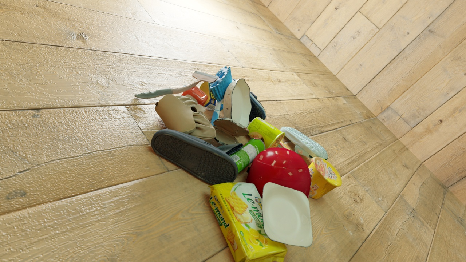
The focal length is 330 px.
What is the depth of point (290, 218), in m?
0.894
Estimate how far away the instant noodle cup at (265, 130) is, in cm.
128.8
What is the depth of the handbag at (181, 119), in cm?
104.6
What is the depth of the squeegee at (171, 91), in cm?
109.1
